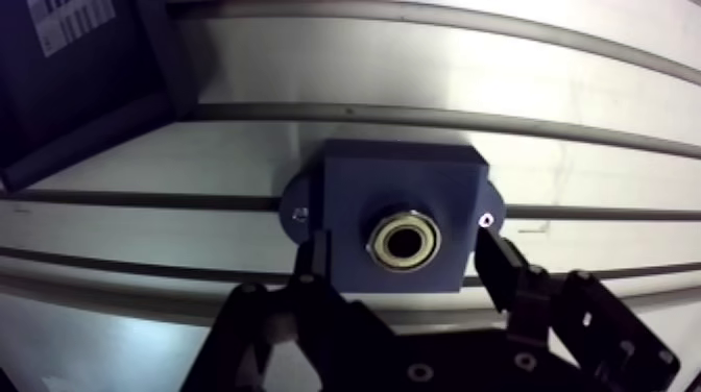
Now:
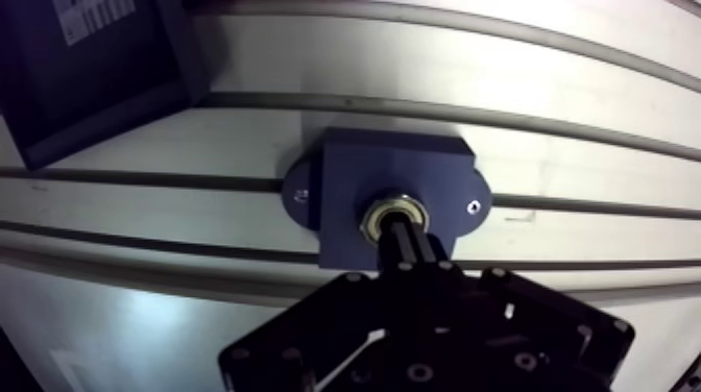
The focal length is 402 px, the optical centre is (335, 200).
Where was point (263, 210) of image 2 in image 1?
[259, 230]
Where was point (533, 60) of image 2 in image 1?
[545, 61]
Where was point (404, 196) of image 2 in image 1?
[413, 212]
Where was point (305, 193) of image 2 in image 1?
[304, 211]
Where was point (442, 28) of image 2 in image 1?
[449, 28]
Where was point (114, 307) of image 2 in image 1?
[105, 334]
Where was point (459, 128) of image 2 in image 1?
[469, 136]
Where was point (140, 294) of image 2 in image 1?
[131, 321]
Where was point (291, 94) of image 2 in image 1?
[287, 104]
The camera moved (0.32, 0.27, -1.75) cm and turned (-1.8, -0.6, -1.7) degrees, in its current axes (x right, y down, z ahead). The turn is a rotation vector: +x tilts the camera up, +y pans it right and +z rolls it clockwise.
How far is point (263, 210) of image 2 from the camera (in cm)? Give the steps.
Same point in image 1: (259, 230)
Lens distortion: small
Without the rotation = (259, 230) rotated by (1.8, 0.6, 1.7) degrees = (263, 215)
Disparity in y = 215 - 210 = 5 px, too small to triangulate
Depth: about 23.4 cm
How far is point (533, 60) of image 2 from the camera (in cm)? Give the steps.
Same point in image 1: (545, 61)
Lens distortion: too large to triangulate
Depth: about 18.5 cm
